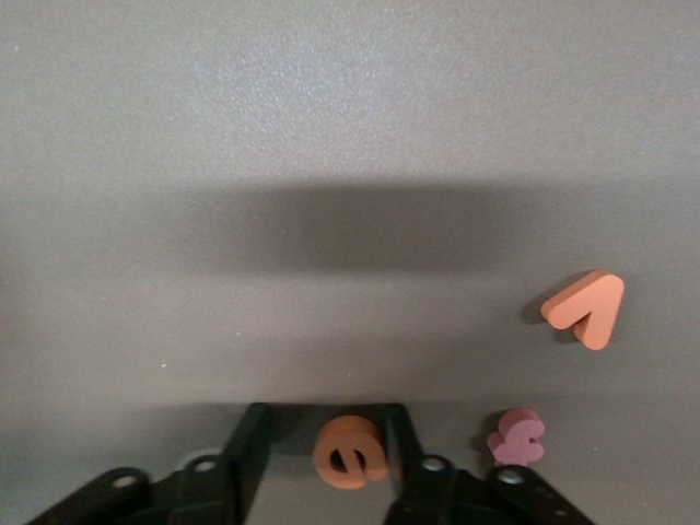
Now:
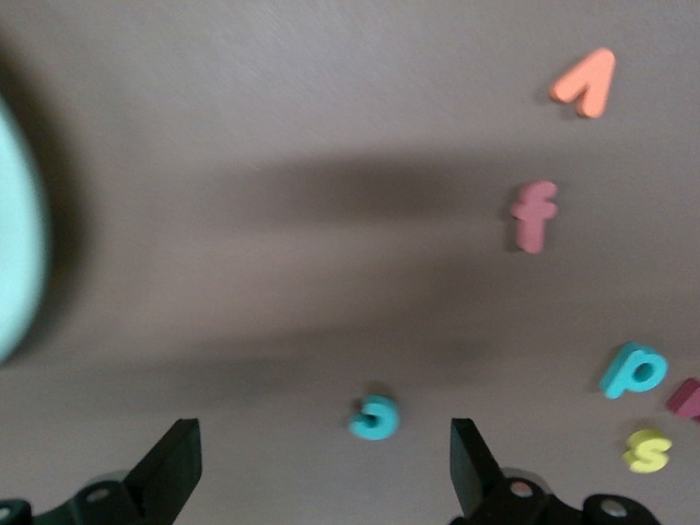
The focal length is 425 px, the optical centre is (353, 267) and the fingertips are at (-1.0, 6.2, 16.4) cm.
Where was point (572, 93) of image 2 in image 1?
[569, 321]
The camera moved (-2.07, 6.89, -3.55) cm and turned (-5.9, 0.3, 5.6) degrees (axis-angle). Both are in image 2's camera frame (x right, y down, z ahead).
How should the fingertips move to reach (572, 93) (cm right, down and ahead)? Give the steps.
In image 1: (569, 321)
Lens distortion: small
Corrected for the turn = (569, 321) rotated by (5.9, -0.3, -5.6) degrees = (567, 256)
Disparity in y = 256 - 93 = 163 px
Pixels from centre = 256 - 267 = -11 px
Depth = (focal length * move down - pixels from centre * move ahead) / disparity = (425 * 6.89 - (-11) * (-3.55)) / 163 = (2928.25 - 39.05) / 163 = 2889.2 / 163 = 17.7 cm
Right of the camera = (x - centre x) * depth / focal length = (572 - 353) * 17.7 / 425 = 9.1 cm
Down from the camera = (y - centre y) * depth / focal length = (93 - 267) * 17.7 / 425 = -7.2 cm
Offset = (right, down, depth) - fingertips = (9.1, -7.2, 17.7) - (-1.0, 6.2, 16.4) = (10.1, -13.4, 1.3) cm
Between the fingers? no
